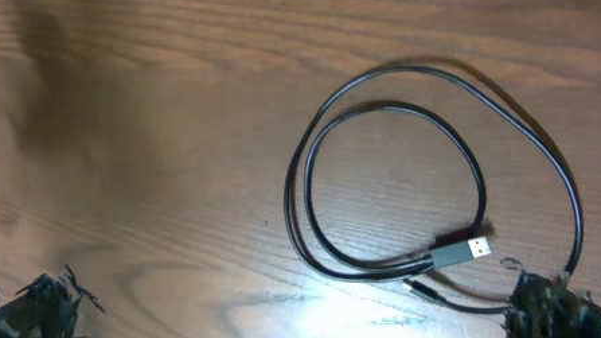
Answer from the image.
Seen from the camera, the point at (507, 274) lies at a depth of 31.6 centimetres.
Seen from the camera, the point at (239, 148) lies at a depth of 38.2 centimetres.
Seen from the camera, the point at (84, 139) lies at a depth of 44.2 centimetres.
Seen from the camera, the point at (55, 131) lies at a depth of 45.5 centimetres.
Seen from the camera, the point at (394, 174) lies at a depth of 33.9 centimetres.
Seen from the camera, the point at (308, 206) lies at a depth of 36.2 centimetres.
